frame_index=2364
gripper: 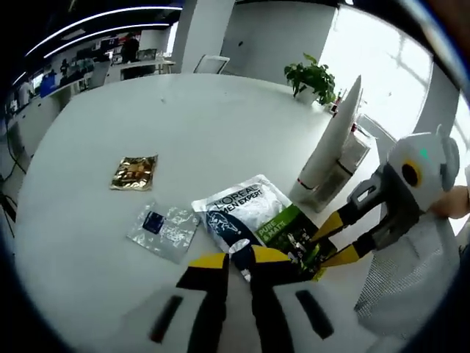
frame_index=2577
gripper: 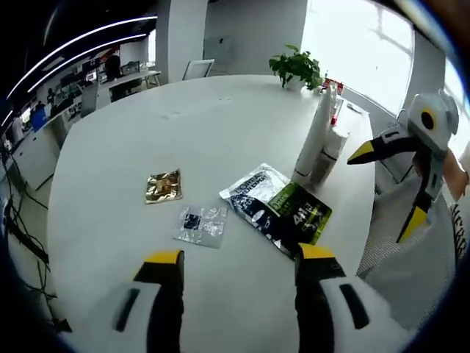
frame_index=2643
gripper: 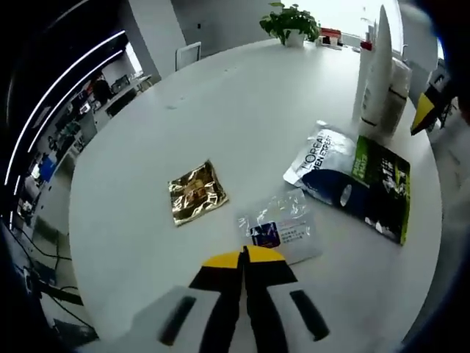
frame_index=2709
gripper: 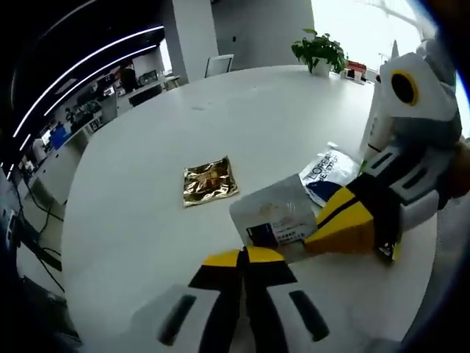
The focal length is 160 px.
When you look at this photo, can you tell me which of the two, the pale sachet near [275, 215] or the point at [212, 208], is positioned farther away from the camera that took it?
The point at [212, 208] is further away.

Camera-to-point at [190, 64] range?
Looks like 203.3 cm.

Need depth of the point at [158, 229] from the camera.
Looks like 14.5 cm.

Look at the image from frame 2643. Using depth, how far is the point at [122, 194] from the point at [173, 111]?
Somewhere around 22.6 cm.

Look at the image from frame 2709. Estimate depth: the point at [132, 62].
301.6 cm.

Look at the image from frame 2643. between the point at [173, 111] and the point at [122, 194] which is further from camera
I think the point at [173, 111].

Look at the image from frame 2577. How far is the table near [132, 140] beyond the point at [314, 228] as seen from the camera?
Approximately 12.7 cm.

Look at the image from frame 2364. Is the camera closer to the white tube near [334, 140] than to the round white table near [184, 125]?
yes

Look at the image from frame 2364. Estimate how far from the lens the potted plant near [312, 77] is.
Close to 71.2 cm.

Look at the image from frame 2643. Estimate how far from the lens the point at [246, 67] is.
Somewhere near 42.2 cm.

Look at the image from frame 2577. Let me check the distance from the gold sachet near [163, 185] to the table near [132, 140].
Approximately 21.0 cm.

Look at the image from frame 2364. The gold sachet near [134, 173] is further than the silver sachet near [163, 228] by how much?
Just about 3.9 cm.

